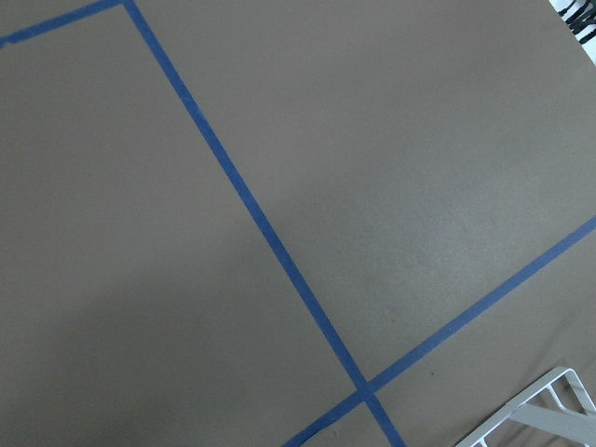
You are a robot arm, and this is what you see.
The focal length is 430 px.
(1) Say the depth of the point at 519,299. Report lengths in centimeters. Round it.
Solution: 39 cm from the camera.
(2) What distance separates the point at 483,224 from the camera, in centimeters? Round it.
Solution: Around 40 cm.
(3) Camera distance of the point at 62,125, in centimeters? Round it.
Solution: Roughly 34 cm from the viewpoint.
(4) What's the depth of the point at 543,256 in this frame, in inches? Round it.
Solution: 16 in.
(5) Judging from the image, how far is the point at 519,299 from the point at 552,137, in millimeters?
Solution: ~170 mm
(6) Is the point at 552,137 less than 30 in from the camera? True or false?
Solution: True
